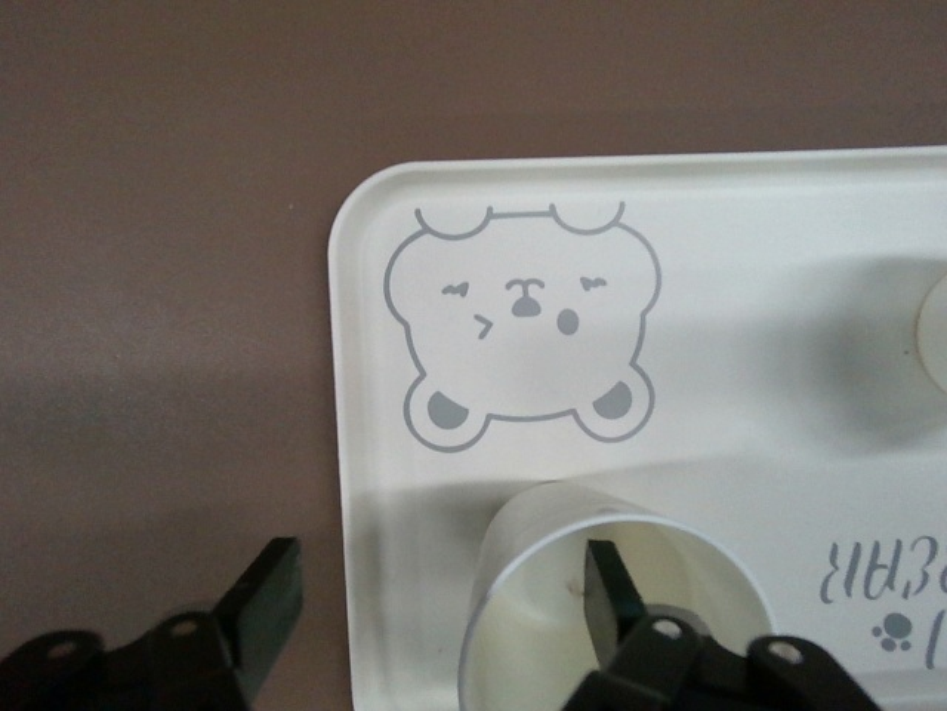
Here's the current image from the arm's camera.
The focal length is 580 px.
which way does the cup at [527, 652] move in the image to get to the tray at [672, 332], up or down?
Options: down | up
up
Against the cup at [527, 652], is the tray at [672, 332] positioned right or left in this shot?
Options: right | left
right
